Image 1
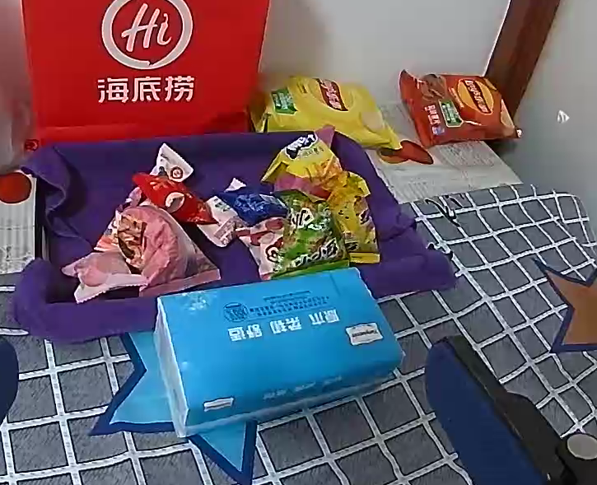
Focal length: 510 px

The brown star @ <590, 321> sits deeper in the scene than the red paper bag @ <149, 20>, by 7.0 cm.
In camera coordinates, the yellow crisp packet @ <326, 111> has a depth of 58.9 cm.
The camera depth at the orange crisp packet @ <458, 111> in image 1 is 68.1 cm.
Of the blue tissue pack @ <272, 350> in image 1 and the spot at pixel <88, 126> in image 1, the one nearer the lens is the blue tissue pack @ <272, 350> in image 1.
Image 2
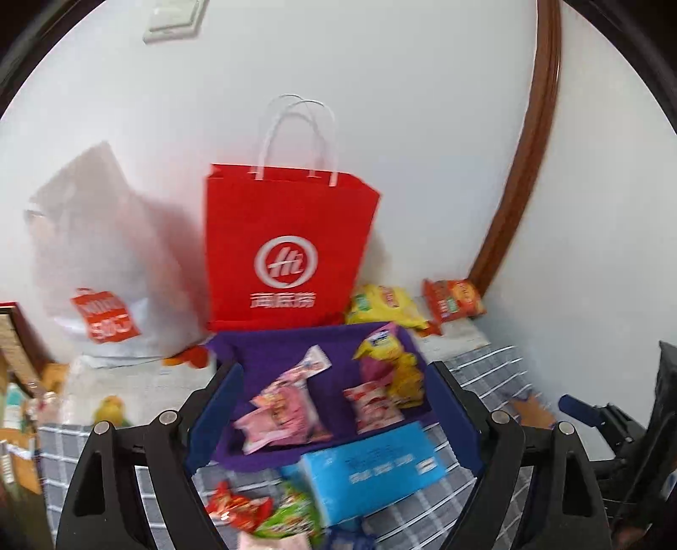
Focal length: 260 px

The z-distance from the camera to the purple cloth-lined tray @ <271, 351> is 40.6 cm.
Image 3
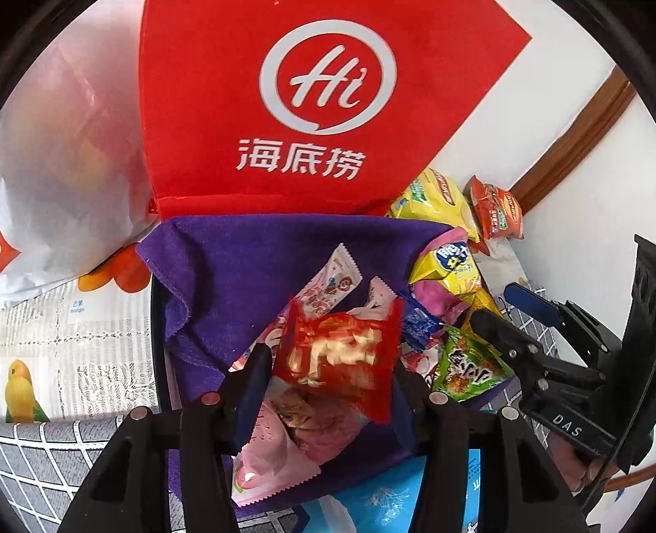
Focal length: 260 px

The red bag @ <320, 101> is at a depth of 13.6 cm.
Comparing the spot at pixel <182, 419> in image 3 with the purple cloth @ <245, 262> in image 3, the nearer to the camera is the spot at pixel <182, 419> in image 3.
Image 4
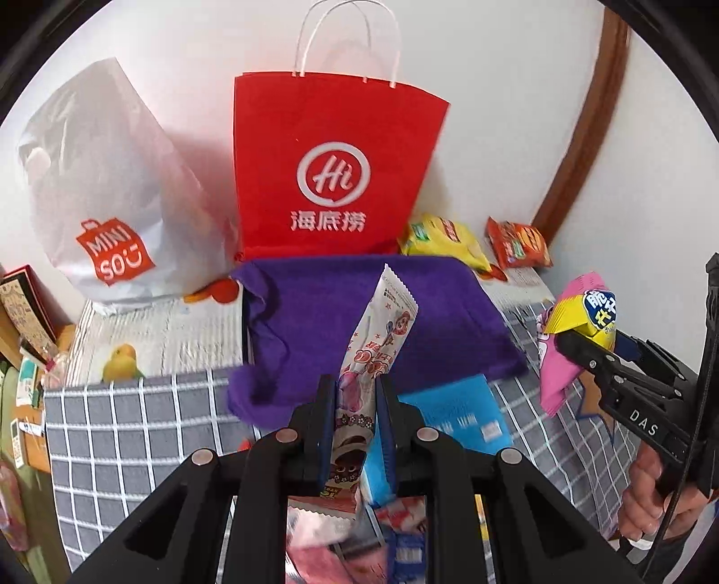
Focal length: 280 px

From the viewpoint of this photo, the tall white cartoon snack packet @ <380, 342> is 12.1 cm away.
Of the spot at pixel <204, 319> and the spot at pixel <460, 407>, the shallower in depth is the spot at pixel <460, 407>.
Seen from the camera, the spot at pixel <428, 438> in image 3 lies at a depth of 5.7 cm.
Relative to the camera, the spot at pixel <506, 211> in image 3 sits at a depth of 42.1 cm.
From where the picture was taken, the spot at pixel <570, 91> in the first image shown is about 67.5 cm away.
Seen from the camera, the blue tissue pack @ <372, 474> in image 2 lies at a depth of 22.5 cm.
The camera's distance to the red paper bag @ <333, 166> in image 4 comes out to 28.1 cm.
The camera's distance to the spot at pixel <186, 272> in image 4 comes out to 29.9 cm.
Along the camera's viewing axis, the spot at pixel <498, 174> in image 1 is 66.5 cm out.
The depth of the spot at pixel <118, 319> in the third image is 14.7 cm.
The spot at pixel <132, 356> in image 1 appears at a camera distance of 35.6 cm.
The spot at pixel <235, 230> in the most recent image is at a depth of 37.4 cm.
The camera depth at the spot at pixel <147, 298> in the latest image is 29.4 cm.
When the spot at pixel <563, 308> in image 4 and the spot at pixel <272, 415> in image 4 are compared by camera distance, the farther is the spot at pixel <272, 415> in image 4.
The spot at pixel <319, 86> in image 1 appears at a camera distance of 61.4 cm.
